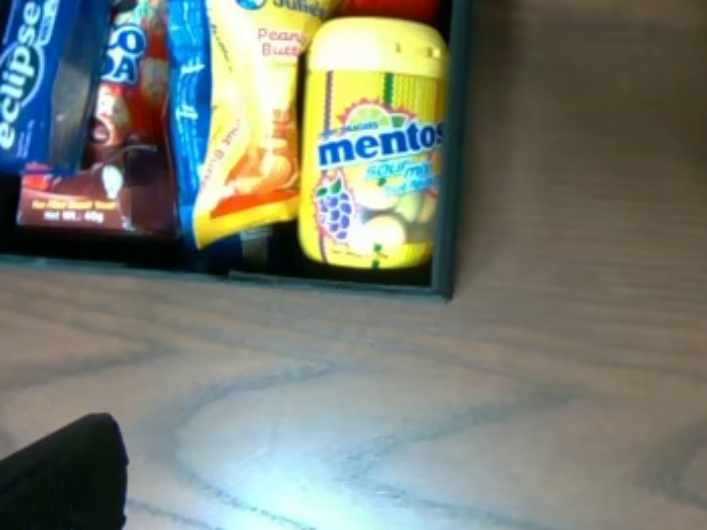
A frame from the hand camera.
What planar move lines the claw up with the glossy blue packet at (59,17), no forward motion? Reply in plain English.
You'd go 0.148 m left and 0.039 m up.
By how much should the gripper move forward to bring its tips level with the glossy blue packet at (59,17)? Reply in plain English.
The glossy blue packet at (59,17): 0.194 m.
